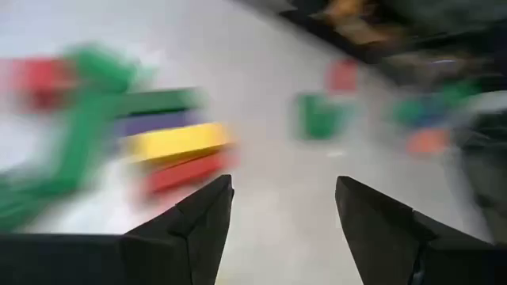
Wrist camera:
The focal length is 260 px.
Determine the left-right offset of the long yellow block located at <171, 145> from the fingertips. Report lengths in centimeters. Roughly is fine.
left by 8

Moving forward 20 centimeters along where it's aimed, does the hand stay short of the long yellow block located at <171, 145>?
Nope.

